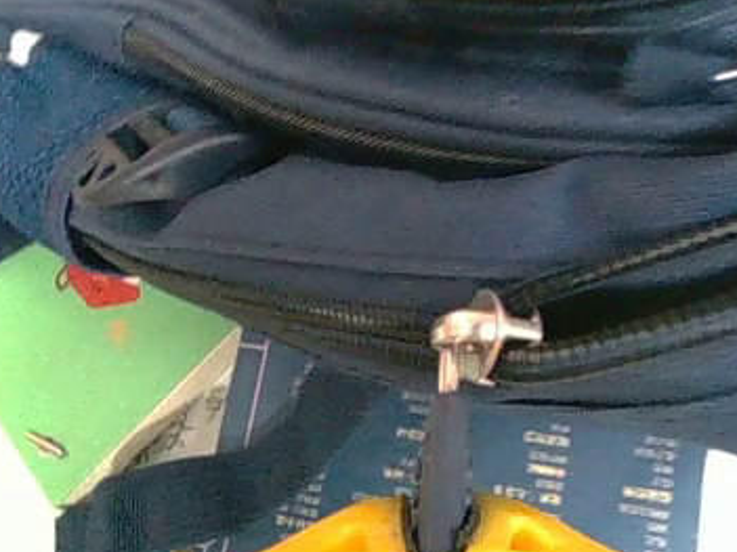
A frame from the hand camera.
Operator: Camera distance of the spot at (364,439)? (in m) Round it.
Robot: 0.21
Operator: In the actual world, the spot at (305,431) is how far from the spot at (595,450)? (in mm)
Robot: 73
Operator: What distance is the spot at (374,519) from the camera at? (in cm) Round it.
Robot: 9
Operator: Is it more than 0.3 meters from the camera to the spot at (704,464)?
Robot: No.
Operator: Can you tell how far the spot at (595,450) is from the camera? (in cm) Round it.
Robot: 19
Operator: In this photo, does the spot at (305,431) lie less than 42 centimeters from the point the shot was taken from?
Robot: Yes.
